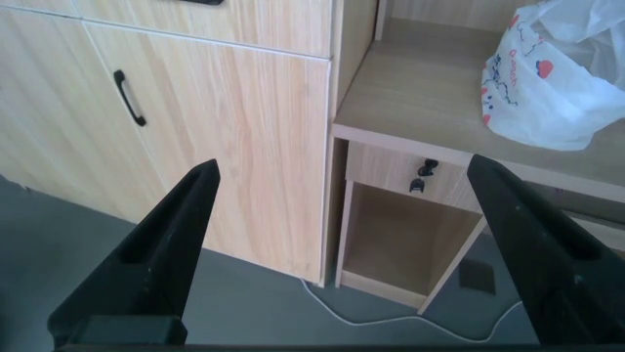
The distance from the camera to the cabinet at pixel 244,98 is 54 centimetres.
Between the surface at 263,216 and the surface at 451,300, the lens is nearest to the surface at 263,216.
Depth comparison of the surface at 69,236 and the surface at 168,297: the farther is the surface at 69,236.
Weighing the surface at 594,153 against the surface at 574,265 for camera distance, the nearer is the surface at 574,265.
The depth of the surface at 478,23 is 74 centimetres.
